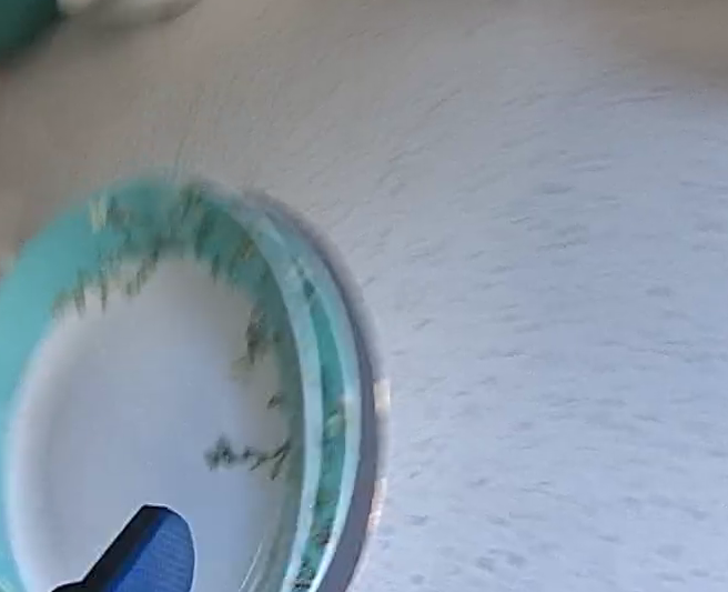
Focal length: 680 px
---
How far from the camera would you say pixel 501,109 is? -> about 23 cm
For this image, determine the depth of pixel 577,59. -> about 23 cm
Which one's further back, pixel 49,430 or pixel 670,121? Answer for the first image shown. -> pixel 49,430
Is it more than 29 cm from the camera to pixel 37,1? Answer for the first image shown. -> yes
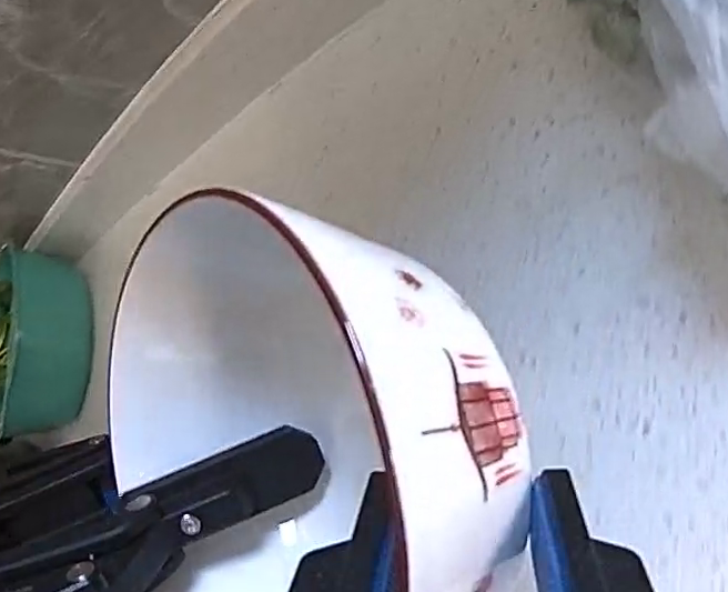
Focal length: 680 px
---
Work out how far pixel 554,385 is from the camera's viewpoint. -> about 22 cm
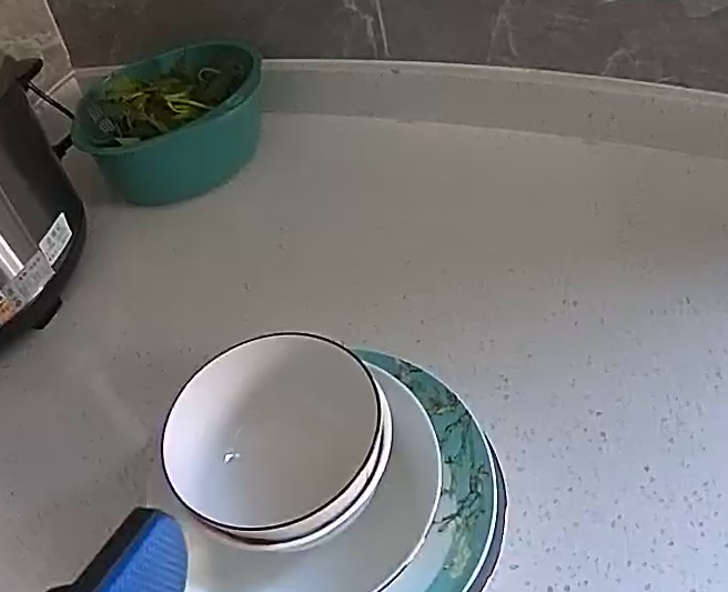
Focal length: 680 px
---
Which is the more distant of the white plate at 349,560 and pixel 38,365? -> pixel 38,365
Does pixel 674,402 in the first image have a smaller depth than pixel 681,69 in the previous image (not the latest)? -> no
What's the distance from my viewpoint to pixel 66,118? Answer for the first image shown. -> about 40 cm
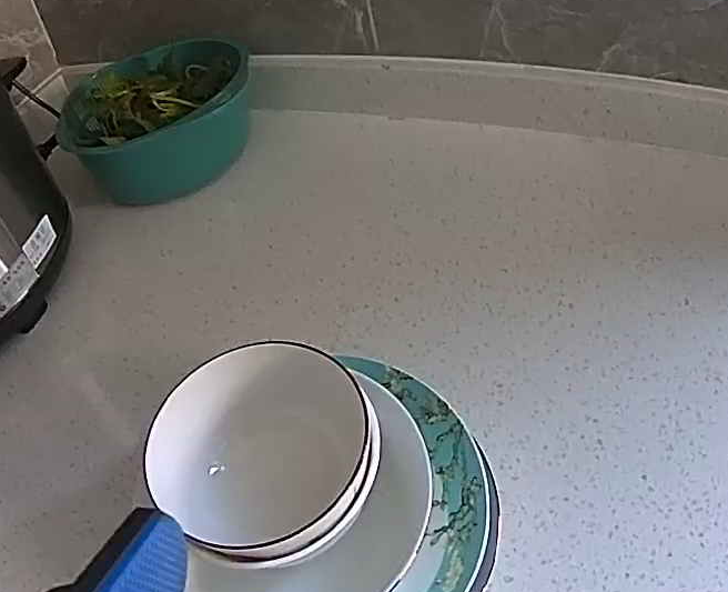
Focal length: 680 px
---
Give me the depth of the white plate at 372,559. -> about 29 cm
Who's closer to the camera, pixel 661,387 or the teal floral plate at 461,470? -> the teal floral plate at 461,470
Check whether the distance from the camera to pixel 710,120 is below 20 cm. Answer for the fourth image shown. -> no
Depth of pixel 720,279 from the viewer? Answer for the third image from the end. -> about 18 cm
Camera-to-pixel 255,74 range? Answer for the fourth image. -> about 65 cm
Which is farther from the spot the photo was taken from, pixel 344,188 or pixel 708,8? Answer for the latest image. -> pixel 344,188
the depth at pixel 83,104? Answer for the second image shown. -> about 41 cm
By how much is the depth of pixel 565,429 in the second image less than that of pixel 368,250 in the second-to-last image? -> 32 cm
